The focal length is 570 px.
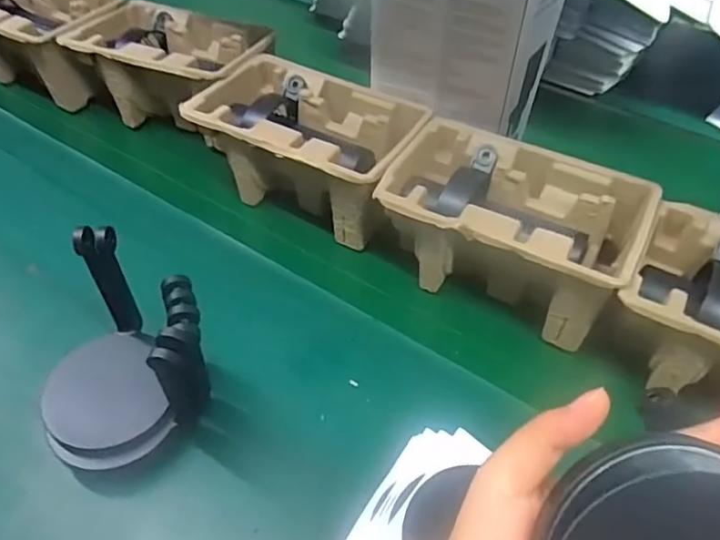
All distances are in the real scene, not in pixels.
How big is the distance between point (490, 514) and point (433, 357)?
29.9cm

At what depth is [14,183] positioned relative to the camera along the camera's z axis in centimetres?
66.2

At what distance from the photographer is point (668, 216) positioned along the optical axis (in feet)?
1.635

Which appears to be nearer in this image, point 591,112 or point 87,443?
point 87,443

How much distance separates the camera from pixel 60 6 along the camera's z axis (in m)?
0.774

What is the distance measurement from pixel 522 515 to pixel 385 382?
278 millimetres

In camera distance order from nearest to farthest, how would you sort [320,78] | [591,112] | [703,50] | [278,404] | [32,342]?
[278,404], [32,342], [320,78], [703,50], [591,112]

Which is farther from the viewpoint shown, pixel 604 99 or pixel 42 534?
pixel 604 99

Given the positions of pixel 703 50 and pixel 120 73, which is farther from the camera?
pixel 703 50

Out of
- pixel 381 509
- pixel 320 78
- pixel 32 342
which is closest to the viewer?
pixel 381 509

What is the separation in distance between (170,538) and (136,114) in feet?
1.712

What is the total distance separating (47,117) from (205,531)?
61.2 centimetres

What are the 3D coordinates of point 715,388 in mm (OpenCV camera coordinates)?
(298, 99, 479)

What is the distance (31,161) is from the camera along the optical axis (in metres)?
0.692

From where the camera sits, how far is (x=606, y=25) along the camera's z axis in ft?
2.472

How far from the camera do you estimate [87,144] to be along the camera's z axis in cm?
73.9

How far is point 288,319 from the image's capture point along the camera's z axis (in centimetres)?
51.9

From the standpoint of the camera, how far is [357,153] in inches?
22.67

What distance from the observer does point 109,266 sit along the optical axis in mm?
426

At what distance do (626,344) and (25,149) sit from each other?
71.0 cm

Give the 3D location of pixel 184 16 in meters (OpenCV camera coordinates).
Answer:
(-0.225, -0.324, 0.729)

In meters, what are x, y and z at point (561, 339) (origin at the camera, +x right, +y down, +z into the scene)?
(0.179, 0.062, 0.509)

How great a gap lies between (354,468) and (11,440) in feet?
0.846
